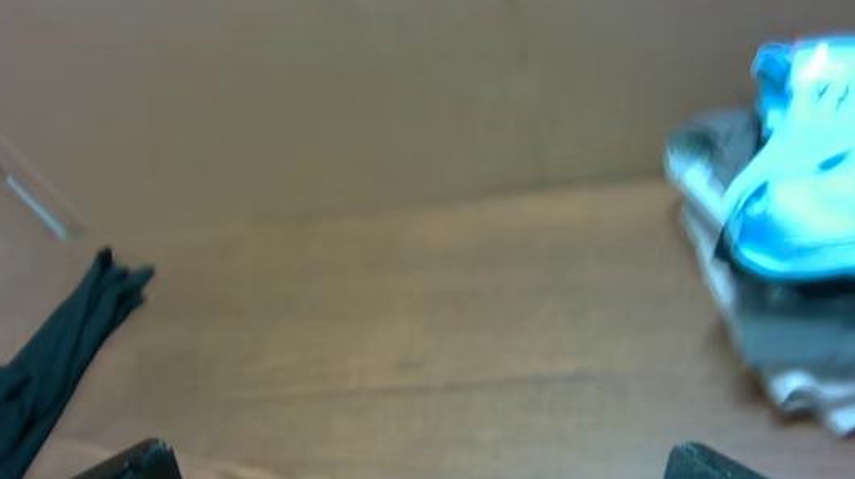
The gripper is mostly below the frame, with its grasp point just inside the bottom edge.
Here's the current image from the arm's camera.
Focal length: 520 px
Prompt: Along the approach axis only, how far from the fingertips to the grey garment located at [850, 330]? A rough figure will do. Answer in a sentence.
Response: Only counting the approach direction, the grey garment located at [850, 330] is forward of the fingertip plane by 20 centimetres.

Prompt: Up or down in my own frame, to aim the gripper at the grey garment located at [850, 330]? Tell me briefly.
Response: It's down.

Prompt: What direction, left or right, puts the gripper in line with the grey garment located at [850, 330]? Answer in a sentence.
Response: The side of the gripper that the grey garment located at [850, 330] is on is the right.

